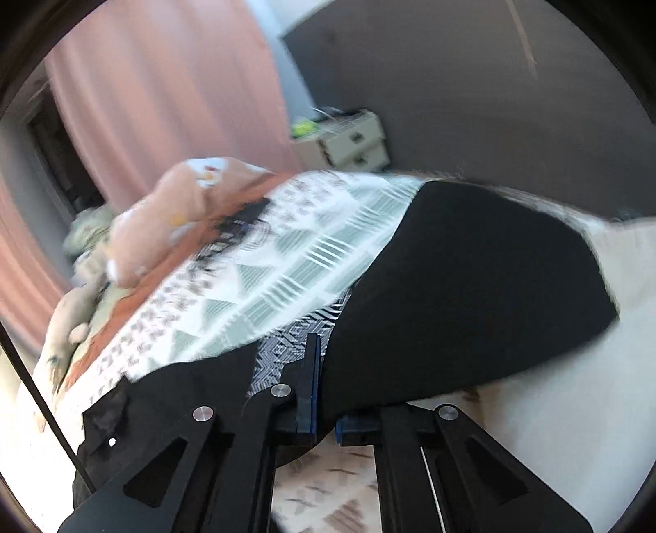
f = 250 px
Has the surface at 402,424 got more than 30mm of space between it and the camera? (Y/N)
Y
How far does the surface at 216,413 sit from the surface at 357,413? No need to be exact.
Roughly 46mm
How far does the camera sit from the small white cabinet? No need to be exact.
Roughly 1201mm
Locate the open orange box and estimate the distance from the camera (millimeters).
I don't see an open orange box.
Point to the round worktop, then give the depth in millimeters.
I can't see the round worktop here.
